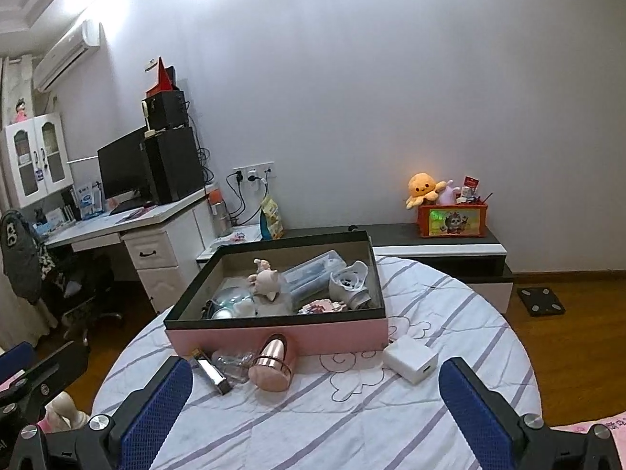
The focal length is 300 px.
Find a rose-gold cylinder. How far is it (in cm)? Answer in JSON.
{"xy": [273, 367], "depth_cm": 28.8}
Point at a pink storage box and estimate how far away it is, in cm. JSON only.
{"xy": [363, 329], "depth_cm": 31.9}
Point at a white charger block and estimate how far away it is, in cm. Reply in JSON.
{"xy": [408, 357], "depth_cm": 29.0}
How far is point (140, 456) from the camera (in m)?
0.062
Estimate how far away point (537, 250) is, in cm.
138.9
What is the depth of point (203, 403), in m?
0.292
